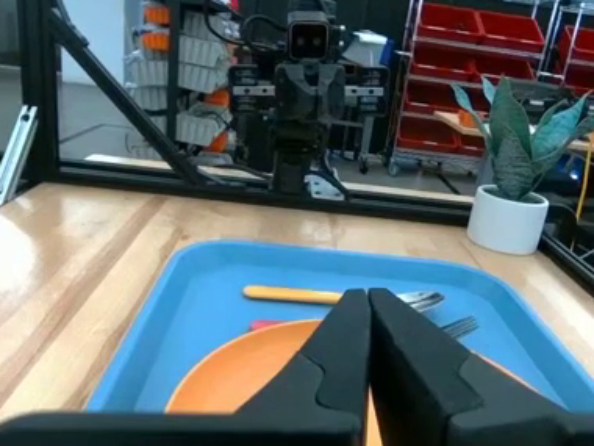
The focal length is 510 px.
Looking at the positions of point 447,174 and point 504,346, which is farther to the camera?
point 447,174

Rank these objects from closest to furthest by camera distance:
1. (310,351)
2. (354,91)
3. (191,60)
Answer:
(310,351), (354,91), (191,60)

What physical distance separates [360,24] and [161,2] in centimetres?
174.1

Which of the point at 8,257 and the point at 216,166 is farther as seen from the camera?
the point at 216,166

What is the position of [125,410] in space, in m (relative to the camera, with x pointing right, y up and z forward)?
(-0.103, -0.113, 0.309)

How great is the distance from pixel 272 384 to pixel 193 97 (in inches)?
105.72

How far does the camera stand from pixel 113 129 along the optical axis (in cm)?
354.7

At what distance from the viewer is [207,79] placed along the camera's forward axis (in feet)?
8.183

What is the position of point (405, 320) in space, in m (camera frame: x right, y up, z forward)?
(0.019, -0.017, 0.087)

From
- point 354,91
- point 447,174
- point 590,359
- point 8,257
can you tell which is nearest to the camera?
point 590,359

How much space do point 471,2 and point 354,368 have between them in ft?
13.269

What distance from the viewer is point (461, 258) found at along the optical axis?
0.617m

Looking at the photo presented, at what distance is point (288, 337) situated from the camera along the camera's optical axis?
1.206 ft

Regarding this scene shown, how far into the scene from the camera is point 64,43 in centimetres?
66.0

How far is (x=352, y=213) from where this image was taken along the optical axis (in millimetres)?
732

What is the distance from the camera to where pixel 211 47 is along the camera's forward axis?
8.024 feet

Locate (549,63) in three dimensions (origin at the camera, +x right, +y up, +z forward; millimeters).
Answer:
(1815, 1145, 3559)

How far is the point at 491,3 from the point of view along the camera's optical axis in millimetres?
3564

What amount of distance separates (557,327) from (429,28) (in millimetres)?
3421

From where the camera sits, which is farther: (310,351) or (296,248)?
(296,248)

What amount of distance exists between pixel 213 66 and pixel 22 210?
201.3cm

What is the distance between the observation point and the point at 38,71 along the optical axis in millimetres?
669

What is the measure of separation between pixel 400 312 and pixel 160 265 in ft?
1.484
